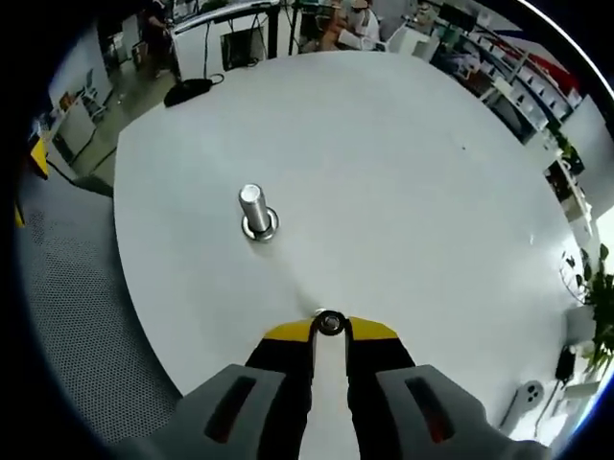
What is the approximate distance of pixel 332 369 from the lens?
0.516 feet

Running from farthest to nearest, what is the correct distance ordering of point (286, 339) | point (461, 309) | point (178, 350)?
1. point (461, 309)
2. point (178, 350)
3. point (286, 339)

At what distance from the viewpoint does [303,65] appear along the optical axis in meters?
0.375

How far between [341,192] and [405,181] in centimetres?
9.7

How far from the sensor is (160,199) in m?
0.197

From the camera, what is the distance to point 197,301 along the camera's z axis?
16.3 centimetres

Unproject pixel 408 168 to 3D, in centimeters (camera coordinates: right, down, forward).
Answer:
(12.4, -9.0, 26.7)

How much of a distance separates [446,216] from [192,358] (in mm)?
350

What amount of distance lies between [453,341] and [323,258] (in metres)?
0.188

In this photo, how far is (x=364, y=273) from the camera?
198 millimetres

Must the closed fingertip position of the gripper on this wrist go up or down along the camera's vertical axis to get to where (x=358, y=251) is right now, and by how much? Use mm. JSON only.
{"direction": "up", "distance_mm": 34}

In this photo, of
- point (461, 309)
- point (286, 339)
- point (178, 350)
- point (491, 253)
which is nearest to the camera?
point (286, 339)

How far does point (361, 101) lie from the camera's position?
0.326 metres

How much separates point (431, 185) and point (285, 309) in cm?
25.2

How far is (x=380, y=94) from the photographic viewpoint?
353mm

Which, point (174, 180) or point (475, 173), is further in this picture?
point (475, 173)

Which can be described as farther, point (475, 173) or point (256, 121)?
point (475, 173)

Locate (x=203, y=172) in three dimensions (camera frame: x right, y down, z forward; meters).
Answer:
(-0.152, -0.075, 0.220)

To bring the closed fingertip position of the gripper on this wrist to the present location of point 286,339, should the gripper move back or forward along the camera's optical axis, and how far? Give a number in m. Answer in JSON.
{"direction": "back", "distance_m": 0.045}

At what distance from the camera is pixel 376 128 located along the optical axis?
0.294 m

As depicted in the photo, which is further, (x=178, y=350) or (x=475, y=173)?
(x=475, y=173)

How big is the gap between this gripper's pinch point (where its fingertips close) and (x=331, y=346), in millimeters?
65

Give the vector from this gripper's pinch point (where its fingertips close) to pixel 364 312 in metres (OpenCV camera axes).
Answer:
(0.029, 0.025, 0.055)

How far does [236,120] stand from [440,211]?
0.332 m

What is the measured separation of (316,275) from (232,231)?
0.097 m

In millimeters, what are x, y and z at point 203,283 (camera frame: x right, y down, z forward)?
(-118, 52, 171)

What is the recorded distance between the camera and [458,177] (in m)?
0.283
